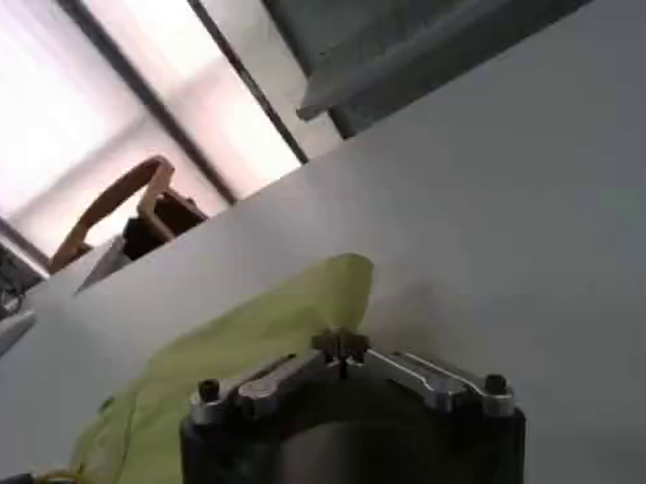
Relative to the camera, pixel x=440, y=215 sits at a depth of 33 centimetres.
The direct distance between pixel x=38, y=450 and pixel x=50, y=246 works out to 231 centimetres.
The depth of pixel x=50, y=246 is 239 centimetres.
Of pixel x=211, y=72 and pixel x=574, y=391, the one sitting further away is pixel x=211, y=72.
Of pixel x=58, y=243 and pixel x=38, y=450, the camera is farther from pixel x=58, y=243.
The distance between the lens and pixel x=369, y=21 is 129 centimetres.
